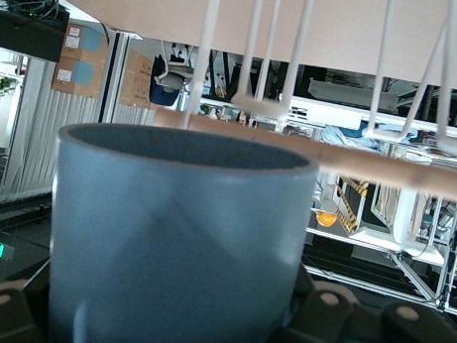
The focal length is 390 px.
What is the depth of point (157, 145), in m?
0.153
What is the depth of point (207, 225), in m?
0.092
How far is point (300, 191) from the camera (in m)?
0.104
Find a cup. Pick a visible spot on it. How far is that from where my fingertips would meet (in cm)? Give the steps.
Where the fingertips would meet: at (178, 266), depth ≈ 16.4 cm
Cup: at (178, 246), depth ≈ 9.2 cm
Ahead = object depth − fingertip depth = 9.2 − 16.4 = -7.2 cm
Right of the fingertips ≈ 0.5 cm
Down from the fingertips ≈ -3.2 cm
Total distance = √(ahead² + right² + down²) = √((-7.2)² + 0.5² + (-3.2)²) = 7.9 cm
